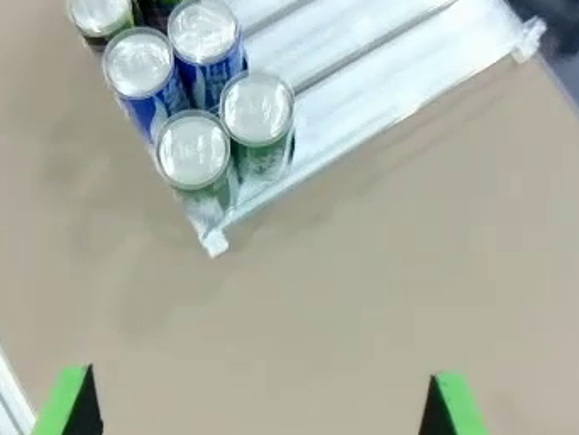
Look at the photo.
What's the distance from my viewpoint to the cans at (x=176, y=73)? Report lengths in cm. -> roughly 44.7 centimeters
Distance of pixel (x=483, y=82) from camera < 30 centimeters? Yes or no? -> no
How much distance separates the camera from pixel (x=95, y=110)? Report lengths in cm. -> roughly 55.5 centimeters
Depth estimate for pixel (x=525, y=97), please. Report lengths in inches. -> roughly 22.1 inches
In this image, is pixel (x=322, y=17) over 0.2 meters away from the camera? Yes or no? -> yes
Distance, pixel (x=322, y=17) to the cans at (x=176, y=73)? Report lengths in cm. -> roughly 18.8 centimeters
